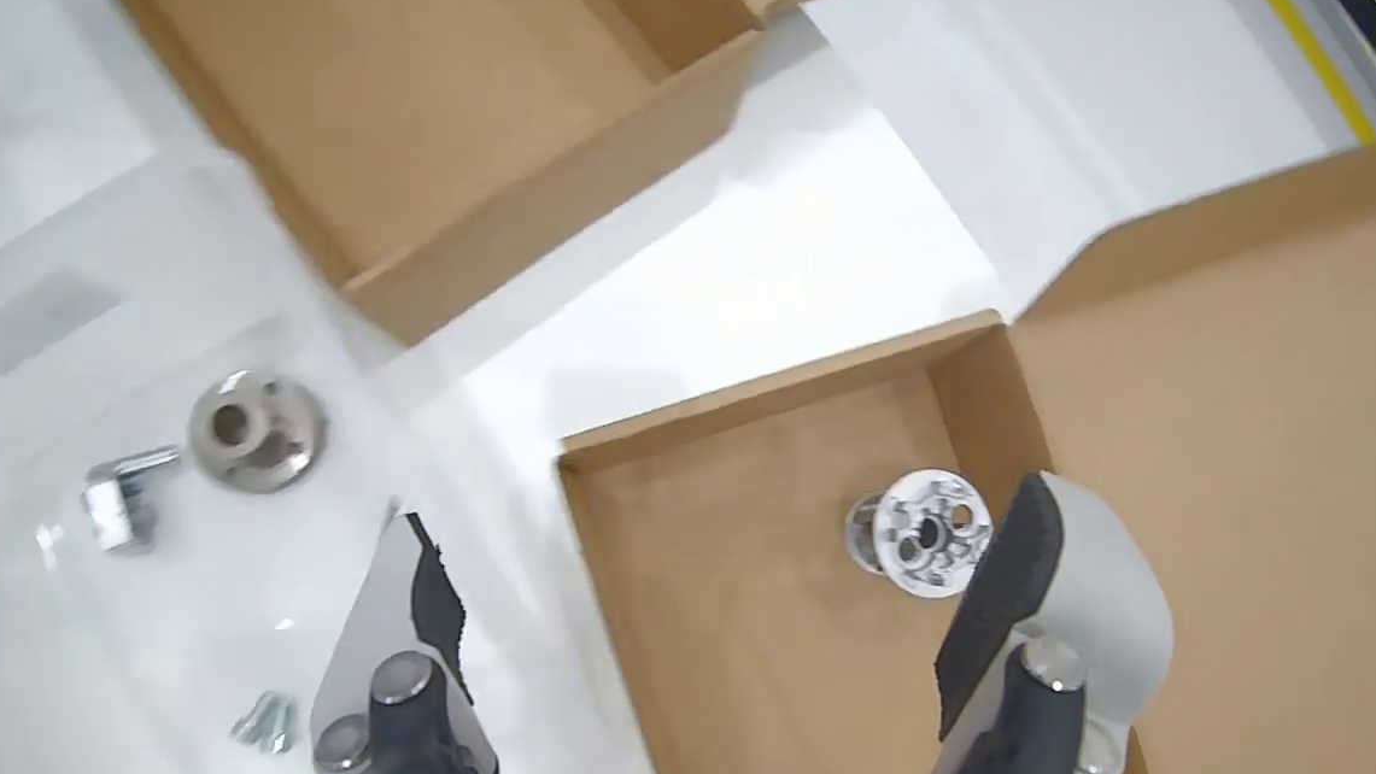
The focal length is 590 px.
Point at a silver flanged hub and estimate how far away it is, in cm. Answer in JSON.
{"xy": [919, 535], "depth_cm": 26.4}
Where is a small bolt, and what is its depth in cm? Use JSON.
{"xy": [263, 726], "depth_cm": 25.7}
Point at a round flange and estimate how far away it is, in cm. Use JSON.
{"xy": [250, 427], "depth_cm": 25.7}
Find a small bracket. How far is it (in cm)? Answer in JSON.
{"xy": [122, 497], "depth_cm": 24.3}
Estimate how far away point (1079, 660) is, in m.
0.08
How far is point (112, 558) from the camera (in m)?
0.25
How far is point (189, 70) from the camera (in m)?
0.26
